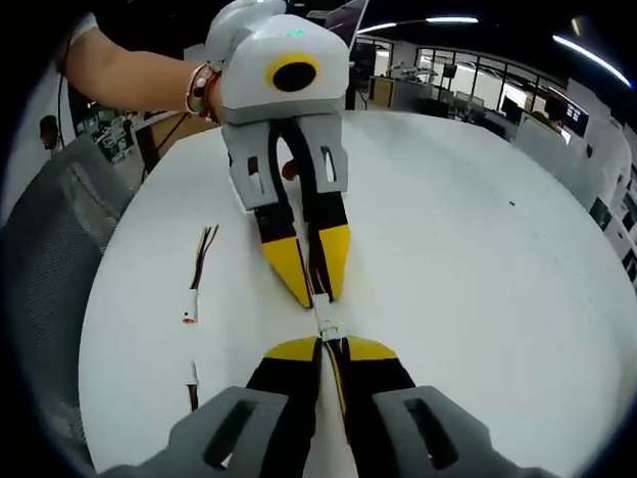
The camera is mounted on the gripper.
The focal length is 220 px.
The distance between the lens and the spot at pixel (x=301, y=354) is 89 millimetres.
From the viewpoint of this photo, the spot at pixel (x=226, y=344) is 118 millimetres away.
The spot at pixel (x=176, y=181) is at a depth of 280 millimetres.
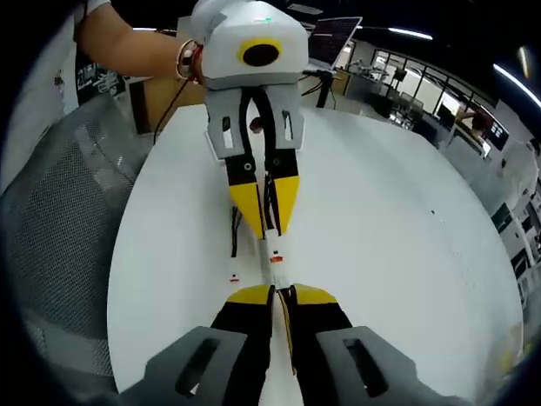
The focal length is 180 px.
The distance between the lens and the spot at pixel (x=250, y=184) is 135 millimetres.
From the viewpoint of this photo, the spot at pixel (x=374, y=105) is 3653 millimetres away.
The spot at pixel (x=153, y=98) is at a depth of 1333 millimetres.
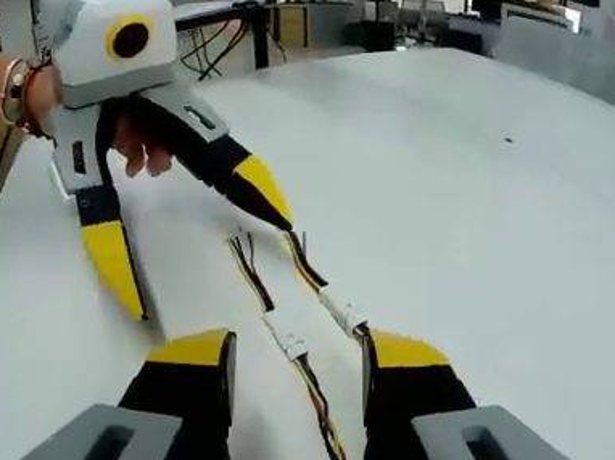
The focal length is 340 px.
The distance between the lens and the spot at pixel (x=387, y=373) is 90 millimetres.
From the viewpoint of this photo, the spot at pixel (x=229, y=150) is 193 millimetres away.
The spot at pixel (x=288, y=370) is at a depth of 163 millimetres.
